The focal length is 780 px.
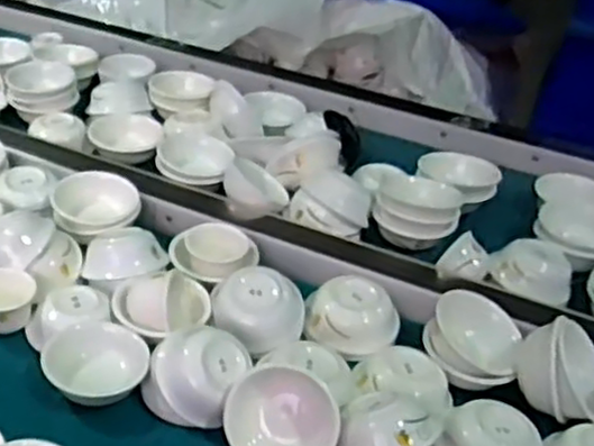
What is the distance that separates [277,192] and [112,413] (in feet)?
1.433

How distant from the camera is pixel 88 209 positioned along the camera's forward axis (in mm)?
1018

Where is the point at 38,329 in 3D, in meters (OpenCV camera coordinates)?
(-0.293, 0.119, 0.849)

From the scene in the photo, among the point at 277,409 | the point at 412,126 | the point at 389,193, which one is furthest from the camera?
the point at 412,126

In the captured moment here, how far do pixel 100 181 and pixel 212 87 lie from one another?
1.055ft

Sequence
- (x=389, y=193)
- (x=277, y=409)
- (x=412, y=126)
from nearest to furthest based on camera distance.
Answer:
(x=277, y=409) → (x=389, y=193) → (x=412, y=126)

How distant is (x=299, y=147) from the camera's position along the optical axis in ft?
3.651

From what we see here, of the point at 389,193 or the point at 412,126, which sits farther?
the point at 412,126

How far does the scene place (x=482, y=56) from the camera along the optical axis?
74.16 inches

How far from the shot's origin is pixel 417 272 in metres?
1.007

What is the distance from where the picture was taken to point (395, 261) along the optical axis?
100.8cm

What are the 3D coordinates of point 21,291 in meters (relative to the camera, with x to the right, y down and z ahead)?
(-0.312, 0.076, 0.852)

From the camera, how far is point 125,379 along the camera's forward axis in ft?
2.671

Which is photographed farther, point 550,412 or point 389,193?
point 389,193

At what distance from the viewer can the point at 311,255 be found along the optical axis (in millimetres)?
1020

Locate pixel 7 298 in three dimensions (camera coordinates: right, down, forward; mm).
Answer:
(-325, 82, 841)

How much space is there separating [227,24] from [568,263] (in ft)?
2.932

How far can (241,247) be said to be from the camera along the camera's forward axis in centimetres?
97.5

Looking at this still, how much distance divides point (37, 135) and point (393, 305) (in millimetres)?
605

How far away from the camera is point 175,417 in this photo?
2.571ft

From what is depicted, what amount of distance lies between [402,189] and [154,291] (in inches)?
15.57

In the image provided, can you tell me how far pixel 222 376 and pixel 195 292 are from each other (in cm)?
16.6
